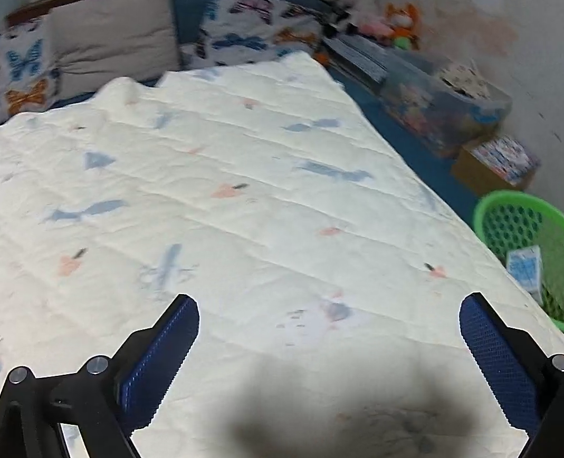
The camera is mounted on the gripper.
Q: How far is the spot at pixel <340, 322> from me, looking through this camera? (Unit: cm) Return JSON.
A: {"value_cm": 24.4}
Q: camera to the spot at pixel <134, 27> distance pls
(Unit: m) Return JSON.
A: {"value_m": 1.121}
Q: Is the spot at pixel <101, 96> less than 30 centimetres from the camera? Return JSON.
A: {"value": false}
